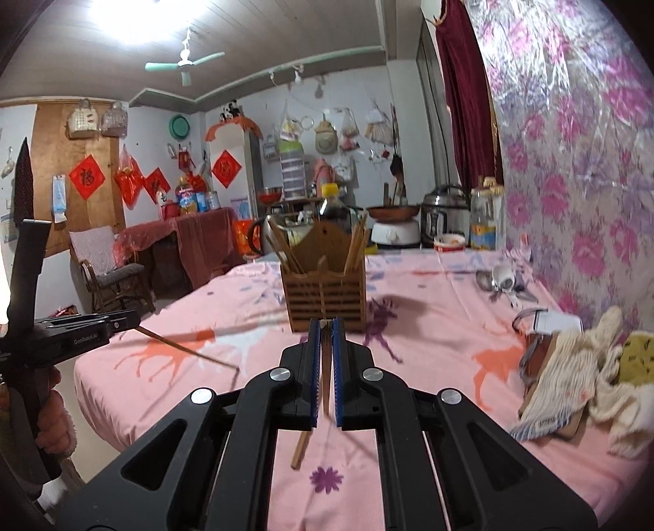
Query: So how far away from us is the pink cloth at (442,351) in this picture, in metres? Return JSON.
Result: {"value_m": 0.342}
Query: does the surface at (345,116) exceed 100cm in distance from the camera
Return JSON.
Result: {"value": true}
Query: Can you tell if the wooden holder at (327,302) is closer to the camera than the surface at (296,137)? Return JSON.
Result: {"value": true}
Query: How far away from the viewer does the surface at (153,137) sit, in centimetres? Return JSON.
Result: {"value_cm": 219.3}
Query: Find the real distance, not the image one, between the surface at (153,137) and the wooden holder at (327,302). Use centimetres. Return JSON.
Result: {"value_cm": 312.8}
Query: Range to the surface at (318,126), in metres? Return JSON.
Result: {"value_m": 2.508}
